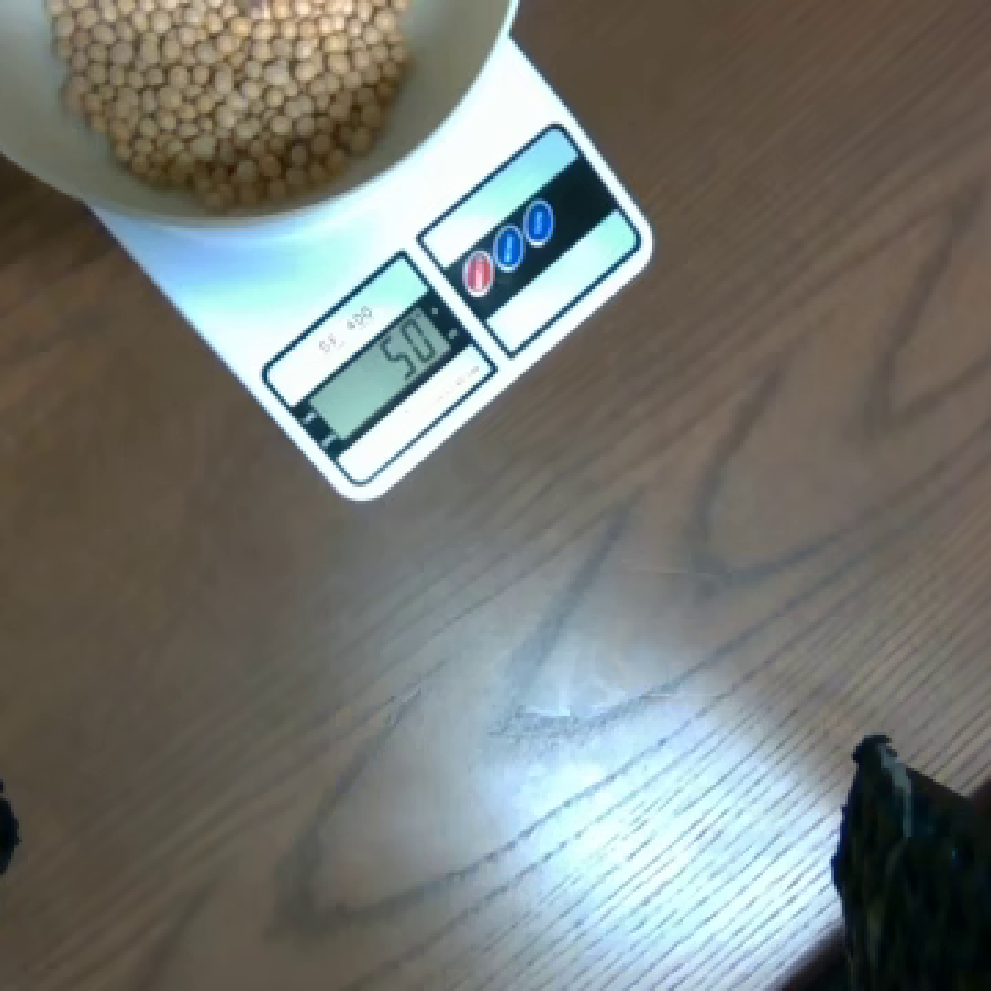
How far does the small white rectangular scale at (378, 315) sit to either side of the jaws? Report lengths in mm. Use a full sentence.
With respect to the gripper tips, the lateral displacement of the small white rectangular scale is 18 millimeters left.
Along the tool's pointing axis, how far past the tip is the small white rectangular scale? Report lengths in mm. Use a full sentence.
The axial distance from the jaws to the small white rectangular scale is 242 millimeters.
